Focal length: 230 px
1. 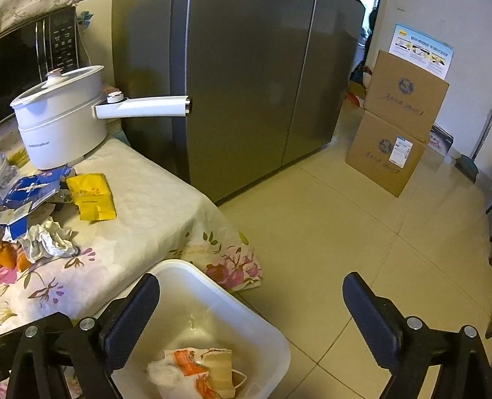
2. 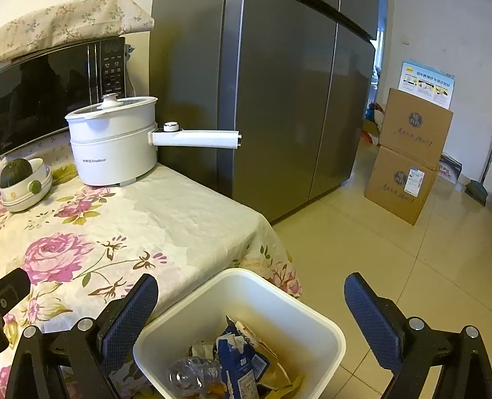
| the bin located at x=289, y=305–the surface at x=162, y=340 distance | 19.4 centimetres |
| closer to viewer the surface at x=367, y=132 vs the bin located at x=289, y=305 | The bin located at x=289, y=305 |
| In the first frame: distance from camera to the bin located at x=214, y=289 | 28.4 centimetres |
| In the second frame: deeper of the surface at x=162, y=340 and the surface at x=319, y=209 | The surface at x=319, y=209 |
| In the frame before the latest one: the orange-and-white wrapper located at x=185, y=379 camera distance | 29.9 centimetres |
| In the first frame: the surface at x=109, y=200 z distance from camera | 30.6 centimetres |
